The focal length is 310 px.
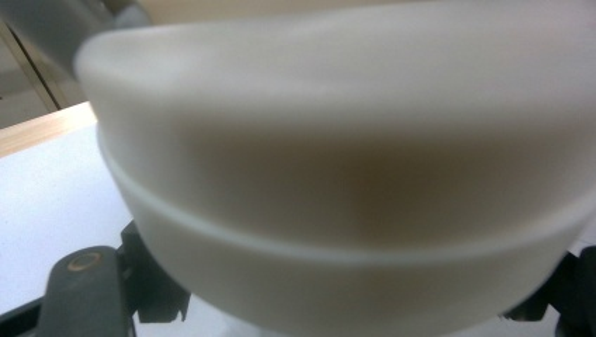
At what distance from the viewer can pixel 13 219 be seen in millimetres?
166

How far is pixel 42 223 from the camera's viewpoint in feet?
0.54

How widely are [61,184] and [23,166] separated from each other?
0.04 metres

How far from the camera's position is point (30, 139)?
271 mm

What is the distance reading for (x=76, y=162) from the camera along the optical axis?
0.21m

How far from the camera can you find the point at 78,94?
1181mm

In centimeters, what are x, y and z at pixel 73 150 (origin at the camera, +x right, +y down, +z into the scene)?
(-15.9, -1.3, 21.5)

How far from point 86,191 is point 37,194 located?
0.03 m

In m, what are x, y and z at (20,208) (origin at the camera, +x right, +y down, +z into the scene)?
(-0.159, 0.023, 0.173)

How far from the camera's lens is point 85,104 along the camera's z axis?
31.9 cm

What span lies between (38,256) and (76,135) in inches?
4.54

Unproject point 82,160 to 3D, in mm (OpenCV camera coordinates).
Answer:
(-147, -6, 206)

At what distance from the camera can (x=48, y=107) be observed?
44.09 inches

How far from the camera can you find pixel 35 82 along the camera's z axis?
106.2 centimetres

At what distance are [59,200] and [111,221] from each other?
1.66 inches

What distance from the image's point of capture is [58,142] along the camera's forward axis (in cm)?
22.4
